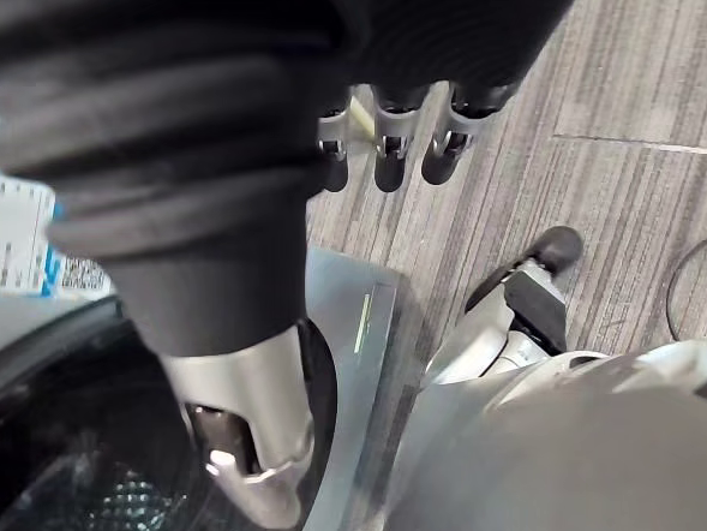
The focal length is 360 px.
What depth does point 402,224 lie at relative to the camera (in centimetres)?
69.0

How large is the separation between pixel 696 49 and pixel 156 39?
2.458ft

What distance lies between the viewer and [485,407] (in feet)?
0.59

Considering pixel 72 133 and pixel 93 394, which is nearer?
pixel 72 133

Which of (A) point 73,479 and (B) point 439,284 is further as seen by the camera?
(B) point 439,284

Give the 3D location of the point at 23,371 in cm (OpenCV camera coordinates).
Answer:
(-16.6, 5.3, 17.0)

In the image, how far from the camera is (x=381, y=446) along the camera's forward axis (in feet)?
2.23

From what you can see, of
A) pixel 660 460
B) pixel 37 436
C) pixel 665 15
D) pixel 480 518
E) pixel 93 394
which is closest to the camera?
pixel 660 460

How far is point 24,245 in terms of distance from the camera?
0.17 m

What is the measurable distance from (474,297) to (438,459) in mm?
473

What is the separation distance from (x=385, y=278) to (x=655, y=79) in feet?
1.58

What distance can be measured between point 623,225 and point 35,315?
2.216ft

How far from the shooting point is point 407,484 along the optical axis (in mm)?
177

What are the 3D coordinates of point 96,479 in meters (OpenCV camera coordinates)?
(-0.167, 0.140, 0.222)

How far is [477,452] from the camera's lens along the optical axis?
15.5 cm

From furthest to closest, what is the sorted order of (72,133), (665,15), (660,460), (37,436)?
(665,15)
(37,436)
(660,460)
(72,133)

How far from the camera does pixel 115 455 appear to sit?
0.23 m

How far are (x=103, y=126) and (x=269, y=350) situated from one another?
0.04 meters

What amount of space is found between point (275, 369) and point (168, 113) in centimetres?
4.2

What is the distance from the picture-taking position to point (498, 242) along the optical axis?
618 mm

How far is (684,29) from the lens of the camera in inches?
20.82

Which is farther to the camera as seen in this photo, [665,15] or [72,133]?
[665,15]

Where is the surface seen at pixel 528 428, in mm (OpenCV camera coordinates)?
(69, 64, 146)
